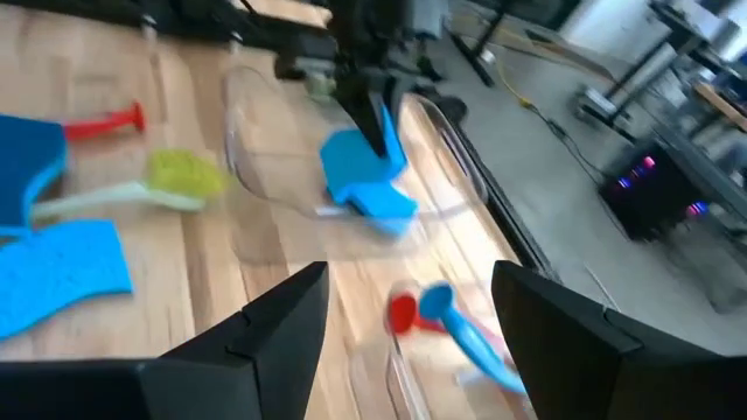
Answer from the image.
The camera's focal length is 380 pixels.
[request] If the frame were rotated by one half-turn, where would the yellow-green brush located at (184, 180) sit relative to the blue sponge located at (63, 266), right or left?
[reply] left
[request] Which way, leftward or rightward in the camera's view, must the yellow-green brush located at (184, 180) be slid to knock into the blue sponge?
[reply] leftward
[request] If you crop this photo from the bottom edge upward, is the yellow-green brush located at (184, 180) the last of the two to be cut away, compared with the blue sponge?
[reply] yes
